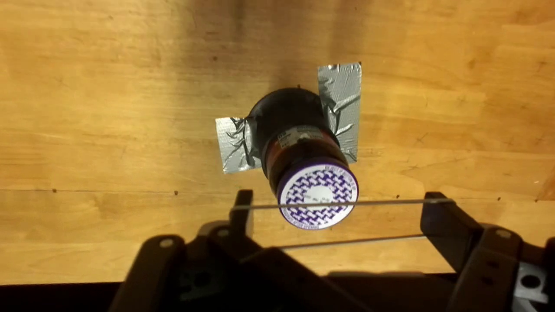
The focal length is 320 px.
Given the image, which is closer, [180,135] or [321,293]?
[321,293]

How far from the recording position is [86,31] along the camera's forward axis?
300 mm

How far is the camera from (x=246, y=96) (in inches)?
13.74

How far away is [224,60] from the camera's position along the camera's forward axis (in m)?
0.328

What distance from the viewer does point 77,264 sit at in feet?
1.413

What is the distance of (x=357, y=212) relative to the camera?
0.448m

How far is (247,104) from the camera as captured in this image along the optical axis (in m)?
0.353

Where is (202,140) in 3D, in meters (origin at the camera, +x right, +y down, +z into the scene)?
(-0.089, -0.020, 0.367)

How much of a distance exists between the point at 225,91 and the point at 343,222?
0.809ft

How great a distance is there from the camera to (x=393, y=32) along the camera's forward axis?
0.336m

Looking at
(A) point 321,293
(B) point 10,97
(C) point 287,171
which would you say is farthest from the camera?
(B) point 10,97

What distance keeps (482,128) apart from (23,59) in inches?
20.36

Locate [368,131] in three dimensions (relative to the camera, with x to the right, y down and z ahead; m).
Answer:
(0.109, -0.033, 0.388)

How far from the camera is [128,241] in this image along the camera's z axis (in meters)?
0.423

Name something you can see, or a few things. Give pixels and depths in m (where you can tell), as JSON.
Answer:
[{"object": "jar", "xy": [308, 157], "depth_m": 0.245}, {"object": "rubber band", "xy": [390, 202]}, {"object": "purple-and-white lid", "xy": [318, 193], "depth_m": 0.248}, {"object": "wooden table", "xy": [109, 143], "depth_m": 0.355}]

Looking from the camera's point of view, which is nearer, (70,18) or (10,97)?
(70,18)

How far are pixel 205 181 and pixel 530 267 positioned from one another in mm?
334

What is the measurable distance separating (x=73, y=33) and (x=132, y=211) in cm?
21.0
